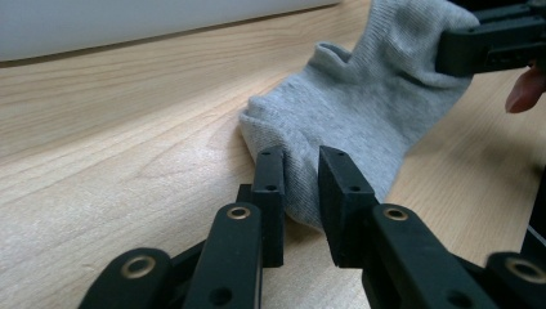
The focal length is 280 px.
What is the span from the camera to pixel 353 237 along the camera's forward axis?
7.5 centimetres

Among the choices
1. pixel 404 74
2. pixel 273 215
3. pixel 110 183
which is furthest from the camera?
pixel 404 74

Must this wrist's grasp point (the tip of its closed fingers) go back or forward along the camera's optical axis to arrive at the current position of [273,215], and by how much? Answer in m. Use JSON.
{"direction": "back", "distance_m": 0.040}

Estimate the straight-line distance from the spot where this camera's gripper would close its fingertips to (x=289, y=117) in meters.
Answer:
0.025

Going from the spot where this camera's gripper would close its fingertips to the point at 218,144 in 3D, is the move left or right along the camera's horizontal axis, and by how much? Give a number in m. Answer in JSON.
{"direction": "left", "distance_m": 0.034}

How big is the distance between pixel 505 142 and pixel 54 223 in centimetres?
29.6

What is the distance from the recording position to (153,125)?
11.9 centimetres

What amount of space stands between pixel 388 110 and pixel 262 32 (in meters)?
0.097

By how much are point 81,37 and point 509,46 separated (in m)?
0.192

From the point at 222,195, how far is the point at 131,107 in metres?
0.055

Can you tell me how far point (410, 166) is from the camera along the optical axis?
0.164 metres

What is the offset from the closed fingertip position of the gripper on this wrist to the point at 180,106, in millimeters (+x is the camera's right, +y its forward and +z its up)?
(-52, 16, 30)

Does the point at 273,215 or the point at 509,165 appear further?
the point at 509,165

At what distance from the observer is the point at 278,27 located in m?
0.199

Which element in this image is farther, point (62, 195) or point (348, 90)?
point (348, 90)

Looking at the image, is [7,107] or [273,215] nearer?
[273,215]

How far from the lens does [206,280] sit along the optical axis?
49 mm

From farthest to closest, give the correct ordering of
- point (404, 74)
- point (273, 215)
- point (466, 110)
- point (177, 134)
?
point (466, 110) → point (404, 74) → point (177, 134) → point (273, 215)

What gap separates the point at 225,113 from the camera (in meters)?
0.136

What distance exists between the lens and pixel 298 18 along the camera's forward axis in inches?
8.53

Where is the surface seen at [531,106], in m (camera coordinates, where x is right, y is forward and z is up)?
(0.151, 0.163, 0.029)

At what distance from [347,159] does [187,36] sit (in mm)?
121

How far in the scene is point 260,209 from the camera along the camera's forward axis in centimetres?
7.3

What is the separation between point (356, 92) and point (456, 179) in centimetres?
8.8

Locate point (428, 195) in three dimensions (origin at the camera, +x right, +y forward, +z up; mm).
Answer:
(87, 156, -23)

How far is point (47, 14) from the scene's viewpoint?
0.338ft

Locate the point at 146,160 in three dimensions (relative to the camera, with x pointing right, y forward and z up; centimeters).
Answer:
(-5.0, 10.9, -0.2)
